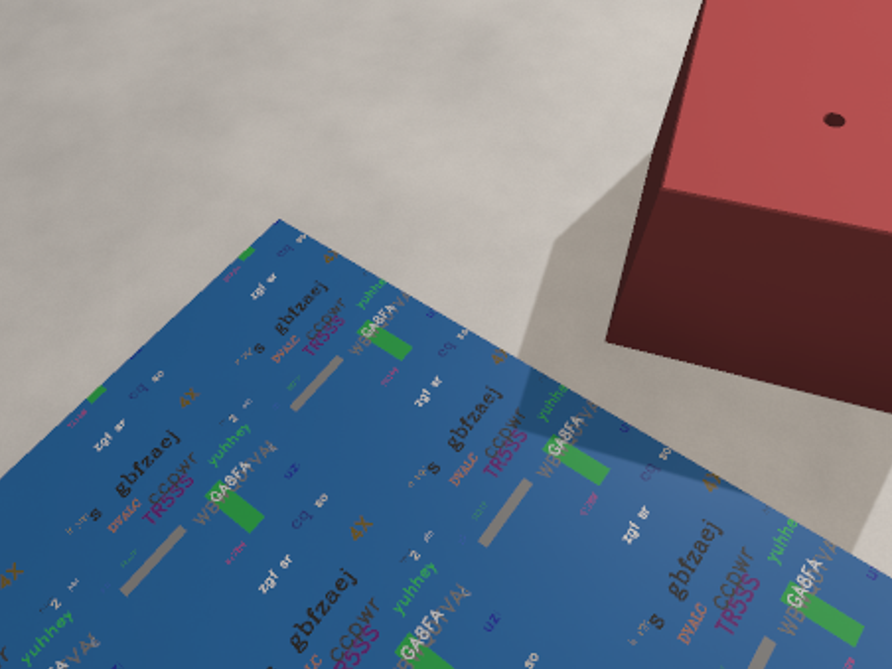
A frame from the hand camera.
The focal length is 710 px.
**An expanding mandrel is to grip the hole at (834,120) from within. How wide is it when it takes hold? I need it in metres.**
0.005 meters

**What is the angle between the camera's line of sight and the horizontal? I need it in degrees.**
57 degrees

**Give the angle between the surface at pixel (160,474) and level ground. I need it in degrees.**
0 degrees

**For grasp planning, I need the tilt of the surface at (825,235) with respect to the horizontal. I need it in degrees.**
90 degrees

